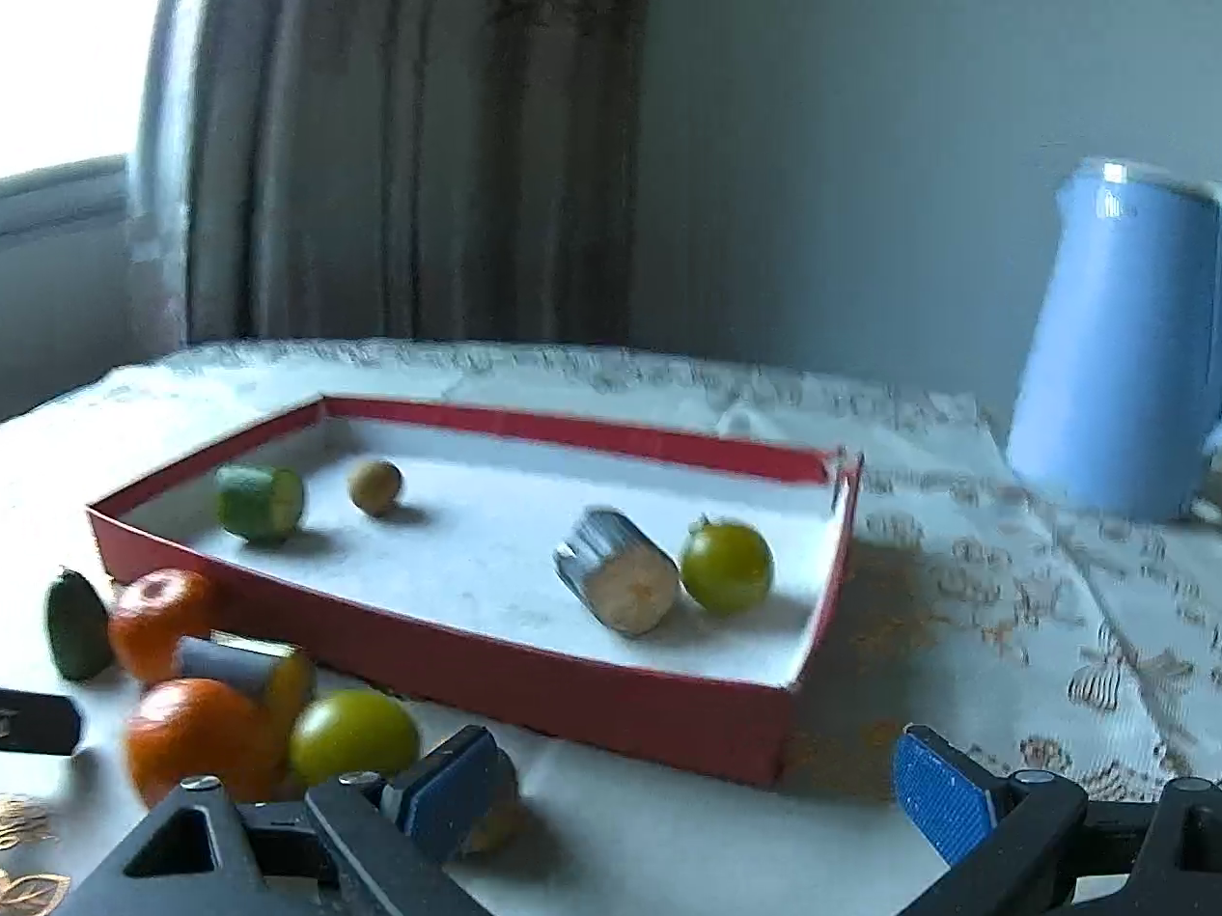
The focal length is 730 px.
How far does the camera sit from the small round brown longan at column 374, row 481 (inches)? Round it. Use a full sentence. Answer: The small round brown longan at column 374, row 481 sits 12 in from the camera.
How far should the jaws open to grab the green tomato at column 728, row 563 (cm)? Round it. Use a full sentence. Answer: The green tomato at column 728, row 563 is approximately 3 cm in width.
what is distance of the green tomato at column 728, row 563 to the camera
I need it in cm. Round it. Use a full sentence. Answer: Along the camera's viewing axis, the green tomato at column 728, row 563 is 26 cm out.
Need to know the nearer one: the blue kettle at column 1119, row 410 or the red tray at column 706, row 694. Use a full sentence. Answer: Measured from the camera, the closer of the blue kettle at column 1119, row 410 and the red tray at column 706, row 694 is the red tray.
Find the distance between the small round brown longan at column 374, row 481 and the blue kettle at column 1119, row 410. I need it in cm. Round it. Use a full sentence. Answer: The distance of the small round brown longan at column 374, row 481 from the blue kettle at column 1119, row 410 is about 44 cm.
